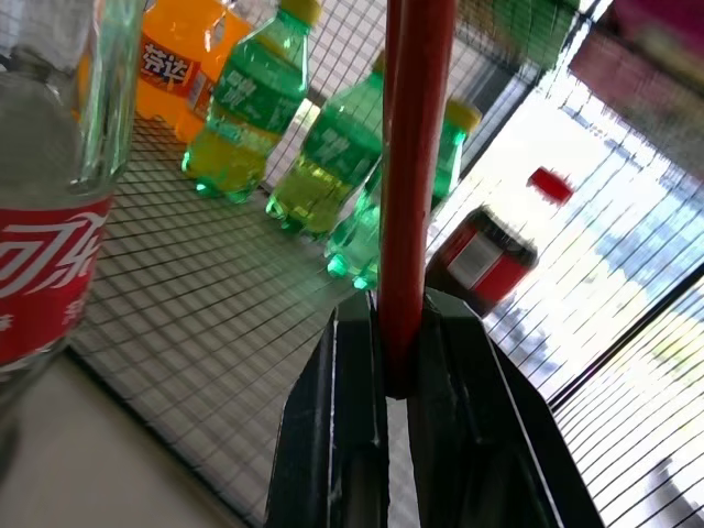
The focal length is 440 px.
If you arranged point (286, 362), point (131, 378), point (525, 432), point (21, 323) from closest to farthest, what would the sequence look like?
point (525, 432) → point (21, 323) → point (131, 378) → point (286, 362)

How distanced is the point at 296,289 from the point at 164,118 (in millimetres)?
204

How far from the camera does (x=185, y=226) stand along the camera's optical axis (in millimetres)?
288

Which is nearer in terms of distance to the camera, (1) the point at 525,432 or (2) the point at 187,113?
(1) the point at 525,432

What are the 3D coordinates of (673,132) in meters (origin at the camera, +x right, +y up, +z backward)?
(0.166, 0.067, -0.219)

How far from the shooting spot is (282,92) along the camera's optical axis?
0.996ft

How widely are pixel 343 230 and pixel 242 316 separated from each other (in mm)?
134

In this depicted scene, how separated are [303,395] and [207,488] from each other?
11.7 cm

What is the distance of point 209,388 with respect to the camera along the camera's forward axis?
194mm

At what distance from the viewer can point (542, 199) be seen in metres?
0.287

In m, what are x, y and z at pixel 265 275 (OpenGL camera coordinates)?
(-0.055, -0.008, -0.298)

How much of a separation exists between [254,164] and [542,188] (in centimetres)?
20.6

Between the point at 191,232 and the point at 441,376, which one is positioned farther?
the point at 191,232

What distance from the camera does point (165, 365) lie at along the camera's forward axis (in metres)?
0.190

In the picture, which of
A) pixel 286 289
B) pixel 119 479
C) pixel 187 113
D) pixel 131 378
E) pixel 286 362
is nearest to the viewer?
pixel 119 479

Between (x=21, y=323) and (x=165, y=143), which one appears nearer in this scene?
(x=21, y=323)

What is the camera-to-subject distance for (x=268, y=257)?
12.70 inches

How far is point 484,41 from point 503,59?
0.026 m

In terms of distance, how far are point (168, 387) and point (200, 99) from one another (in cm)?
25.4

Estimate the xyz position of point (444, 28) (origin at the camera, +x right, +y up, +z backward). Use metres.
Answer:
(0.014, 0.034, -0.063)

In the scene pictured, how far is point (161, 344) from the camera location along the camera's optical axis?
198 millimetres

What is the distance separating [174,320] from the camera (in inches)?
8.46

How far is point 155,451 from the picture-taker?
6.18 inches
